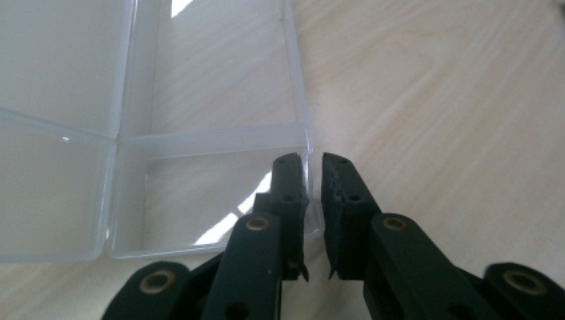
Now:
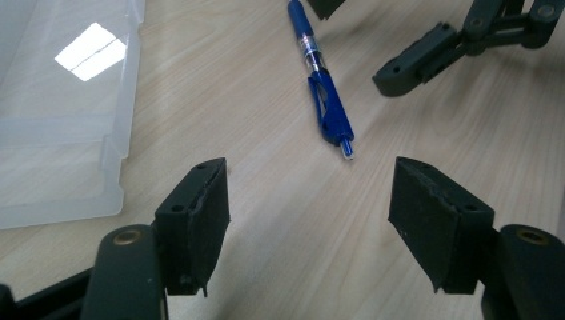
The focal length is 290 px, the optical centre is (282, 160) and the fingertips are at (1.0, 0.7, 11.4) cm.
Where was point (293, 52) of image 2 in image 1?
[550, 106]
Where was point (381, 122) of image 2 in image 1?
out of view
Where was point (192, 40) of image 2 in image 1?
[407, 81]
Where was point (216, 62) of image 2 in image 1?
[445, 119]
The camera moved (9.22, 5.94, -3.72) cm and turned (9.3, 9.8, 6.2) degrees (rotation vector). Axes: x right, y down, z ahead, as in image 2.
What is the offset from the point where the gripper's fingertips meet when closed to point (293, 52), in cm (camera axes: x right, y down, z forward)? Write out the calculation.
In image 1: (550, 106)
Lens distortion: small
Without the rotation = (550, 106) rotated by (-9.3, -9.8, -6.2) degrees = (462, 135)
Parallax in x = 462 - 293 = 169 px
Pixels from centre = 462 - 282 = 180 px
Depth = (focal length * move right - pixels from centre * move ahead) / parallax = (290 * 9.22 - 180 * (-3.72)) / 169 = (2673.8 - (-669.6)) / 169 = 3343.4 / 169 = 19.8 cm
Right of the camera = (x - centre x) * depth / focal length = (293 - 282) * 19.8 / 290 = 0.8 cm
Down from the camera = (y - centre y) * depth / focal length = (52 - 160) * 19.8 / 290 = -7.4 cm
Offset = (right, down, depth) - fingertips = (0.8, -7.4, 19.8) - (1.0, 0.7, 11.4) = (-0.2, -8.1, 8.4) cm
Between the fingers? no
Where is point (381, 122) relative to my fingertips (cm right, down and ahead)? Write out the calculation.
In image 1: out of view, so can't triangulate
Depth ~ 17.2 cm
Right of the camera = (x - centre x) * depth / focal length = (381 - 282) * 17.2 / 290 = 5.9 cm
Down from the camera = (y - centre y) * depth / focal length = (122 - 160) * 17.2 / 290 = -2.3 cm
Offset = (right, down, depth) - fingertips = (5.9, -2.3, 17.2) - (1.0, 0.7, 11.4) = (4.9, -3.0, 5.8) cm
Between the fingers? no
